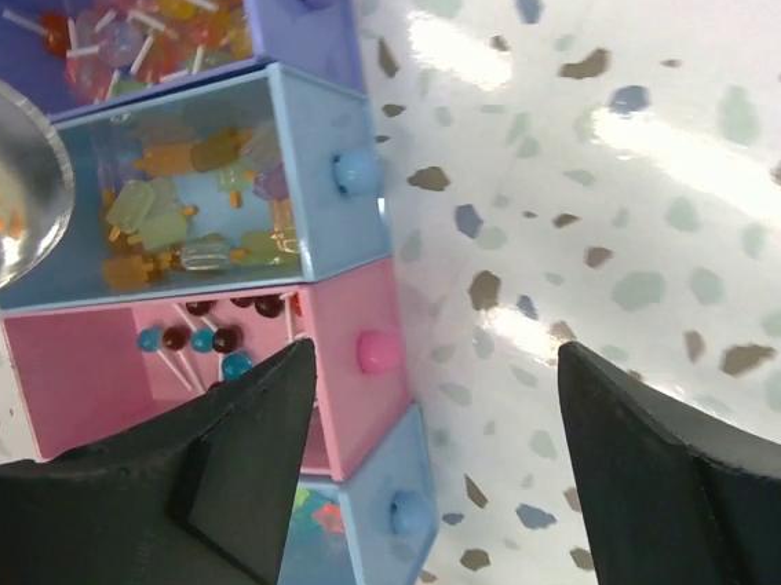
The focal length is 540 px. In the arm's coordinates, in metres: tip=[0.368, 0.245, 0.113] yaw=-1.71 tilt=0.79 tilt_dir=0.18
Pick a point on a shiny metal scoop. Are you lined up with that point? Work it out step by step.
Shiny metal scoop: pixel (29, 163)
Where the gripper would land if lowered straight down: (506, 299)
Gap right in the image ≈ -0.077 m
Gap up in the image ≈ 0.050 m
Image right, in the arm's axes = (cos(yaw), sin(yaw)) = (cos(-1.71), sin(-1.71)) = (-0.139, -0.990)
Image up, in the arm's axes = (-sin(yaw), cos(yaw)) = (0.990, -0.139)
Move = gap right × image right + gap up × image up = -0.077 × (-0.139, -0.990) + 0.050 × (0.990, -0.139) = (0.060, 0.069) m
Target = tip + move = (0.368, 0.245) + (0.060, 0.069) = (0.428, 0.314) m
Length of the move = √(0.060² + 0.069²) = 0.091 m
Lined up (within 0.02 m)? 0.091 ≥ 0.02, so no
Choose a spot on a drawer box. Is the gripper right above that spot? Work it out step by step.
Drawer box: pixel (245, 116)
Where the gripper would land if lowered straight down: (506, 299)
Gap right in the image ≈ -0.107 m
Gap up in the image ≈ 0.081 m
Image right, in the arm's axes = (cos(yaw), sin(yaw)) = (cos(-1.71), sin(-1.71)) = (-0.139, -0.990)
Image up, in the arm's axes = (-sin(yaw), cos(yaw)) = (0.990, -0.139)
Move = gap right × image right + gap up × image up = -0.107 × (-0.139, -0.990) + 0.081 × (0.990, -0.139) = (0.095, 0.095) m
Target = tip + move = (0.368, 0.245) + (0.095, 0.095) = (0.463, 0.340) m
Length of the move = √(0.095² + 0.095²) = 0.134 m
Lined up (within 0.02 m)? 0.134 ≥ 0.02, so no
